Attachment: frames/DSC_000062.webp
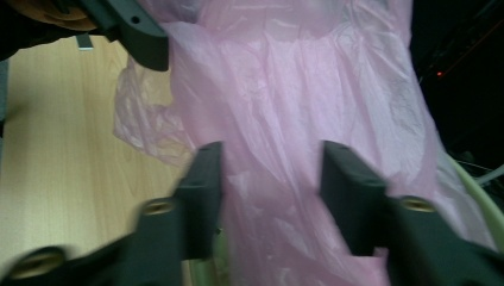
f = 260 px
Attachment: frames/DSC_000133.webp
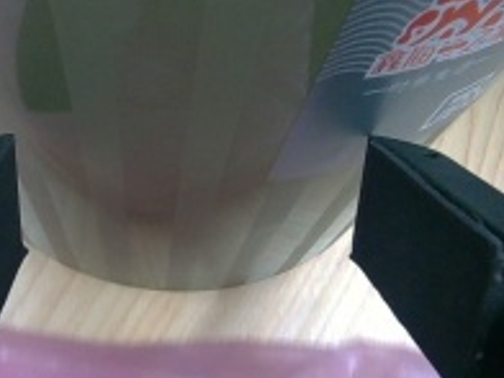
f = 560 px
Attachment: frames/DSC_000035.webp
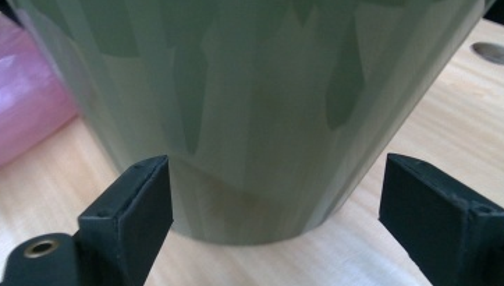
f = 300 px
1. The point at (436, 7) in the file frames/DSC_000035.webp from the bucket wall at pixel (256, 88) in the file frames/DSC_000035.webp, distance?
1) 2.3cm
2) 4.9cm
2
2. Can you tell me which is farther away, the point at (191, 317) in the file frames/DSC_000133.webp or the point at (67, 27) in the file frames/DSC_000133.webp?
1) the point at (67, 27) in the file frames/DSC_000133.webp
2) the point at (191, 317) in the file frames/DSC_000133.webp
2
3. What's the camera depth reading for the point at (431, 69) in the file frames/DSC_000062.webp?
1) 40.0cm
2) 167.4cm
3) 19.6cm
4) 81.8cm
2
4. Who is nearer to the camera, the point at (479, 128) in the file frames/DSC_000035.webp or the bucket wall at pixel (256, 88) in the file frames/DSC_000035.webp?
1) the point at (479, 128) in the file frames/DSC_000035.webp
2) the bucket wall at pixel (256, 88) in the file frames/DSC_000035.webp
2
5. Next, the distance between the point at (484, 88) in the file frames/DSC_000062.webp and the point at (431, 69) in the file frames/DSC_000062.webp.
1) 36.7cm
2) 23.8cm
1
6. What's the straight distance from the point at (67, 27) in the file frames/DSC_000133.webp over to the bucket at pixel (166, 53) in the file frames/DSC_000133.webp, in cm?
1.5cm
